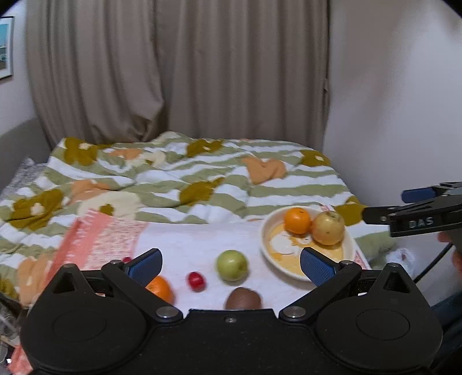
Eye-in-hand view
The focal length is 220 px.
Q1. Does the green apple fit in 8 cm of space side to side?
A) No
B) Yes
A1. B) Yes

Q2. Depth reading at the brown fruit seen at (243, 298)?
A) 112 cm
B) 29 cm
C) 15 cm
D) 57 cm
A2. B) 29 cm

Q3. How far into the scene is the green apple, counting from the camera?
A) 52 cm
B) 34 cm
C) 22 cm
D) 79 cm
A3. B) 34 cm

Q4. What's the length of the vector from the green apple seen at (232, 264) to the small red fruit seen at (196, 281)?
A) 4 cm
B) 12 cm
C) 2 cm
D) 7 cm
A4. D) 7 cm

